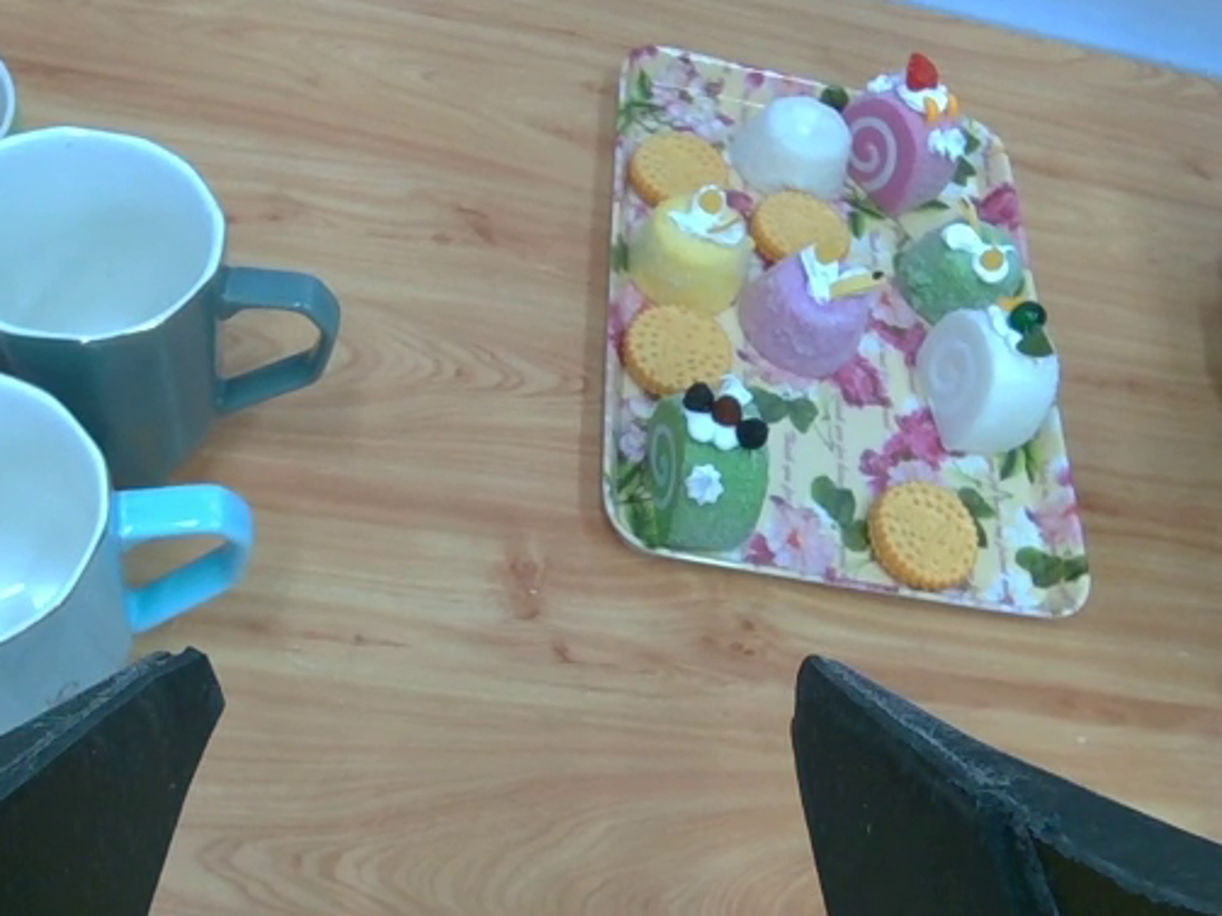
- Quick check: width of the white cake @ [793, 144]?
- 56 mm
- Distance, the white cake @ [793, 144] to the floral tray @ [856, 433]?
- 151 mm
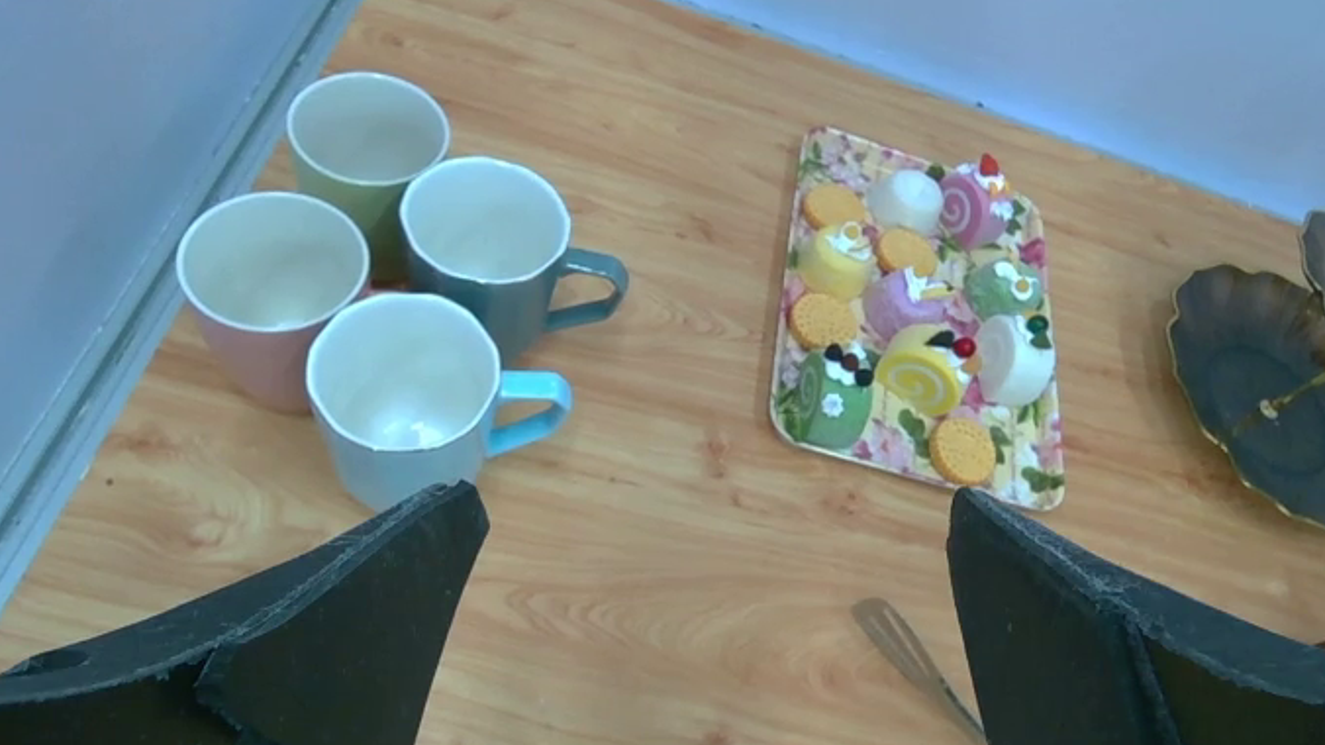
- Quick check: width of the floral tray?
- 187 mm
